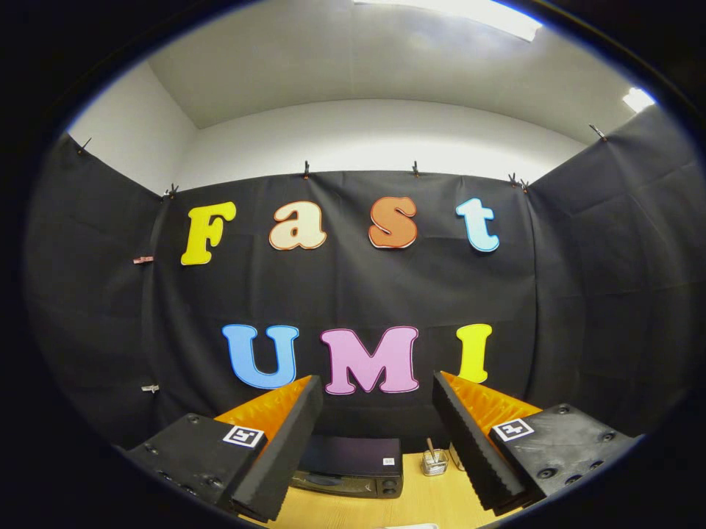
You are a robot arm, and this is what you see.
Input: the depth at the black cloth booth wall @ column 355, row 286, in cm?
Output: 82.0 centimetres
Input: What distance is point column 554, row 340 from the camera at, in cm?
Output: 67.0 centimetres
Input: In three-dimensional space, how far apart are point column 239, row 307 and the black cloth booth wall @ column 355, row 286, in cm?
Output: 45.8 centimetres
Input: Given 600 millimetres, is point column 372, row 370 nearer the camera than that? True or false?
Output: false
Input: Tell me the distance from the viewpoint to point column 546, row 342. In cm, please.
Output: 68.7 centimetres
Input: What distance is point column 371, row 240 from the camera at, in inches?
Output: 34.1 inches
